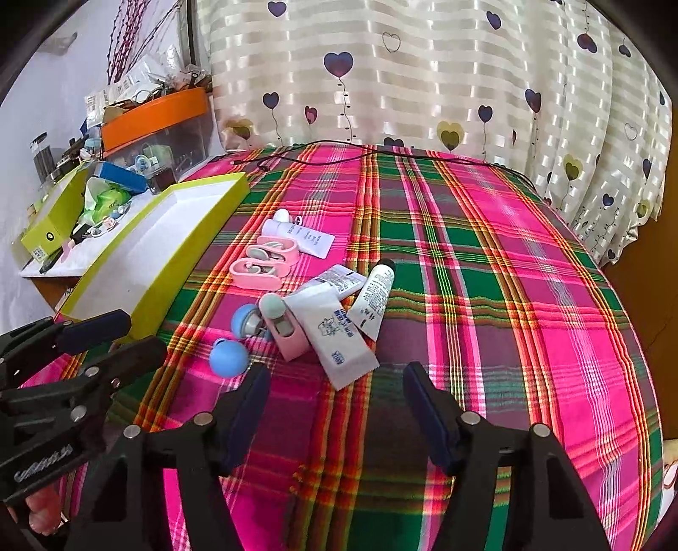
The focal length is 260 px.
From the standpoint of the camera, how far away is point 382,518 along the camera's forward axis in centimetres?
9.7

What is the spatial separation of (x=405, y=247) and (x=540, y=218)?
268mm

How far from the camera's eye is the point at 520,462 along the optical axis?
5.5 cm

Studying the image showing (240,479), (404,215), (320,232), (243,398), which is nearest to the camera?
(243,398)

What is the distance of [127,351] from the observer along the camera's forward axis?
0.309ft

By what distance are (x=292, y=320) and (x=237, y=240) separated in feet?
0.497

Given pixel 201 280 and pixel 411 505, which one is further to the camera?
pixel 201 280

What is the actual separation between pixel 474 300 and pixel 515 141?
58.9 centimetres

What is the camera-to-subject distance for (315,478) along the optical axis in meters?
0.115

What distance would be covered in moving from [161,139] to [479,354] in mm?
690

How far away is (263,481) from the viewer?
0.113 metres

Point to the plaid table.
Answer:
(487,263)

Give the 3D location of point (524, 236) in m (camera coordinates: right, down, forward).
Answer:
(0.240, -0.078, 0.262)

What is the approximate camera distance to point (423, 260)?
0.752 feet

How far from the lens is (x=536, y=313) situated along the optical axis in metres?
0.180

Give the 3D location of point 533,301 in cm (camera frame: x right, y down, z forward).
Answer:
(18.0, 0.3, 18.9)

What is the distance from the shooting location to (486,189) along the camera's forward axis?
1.176 feet

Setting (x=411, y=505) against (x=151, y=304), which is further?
(x=151, y=304)
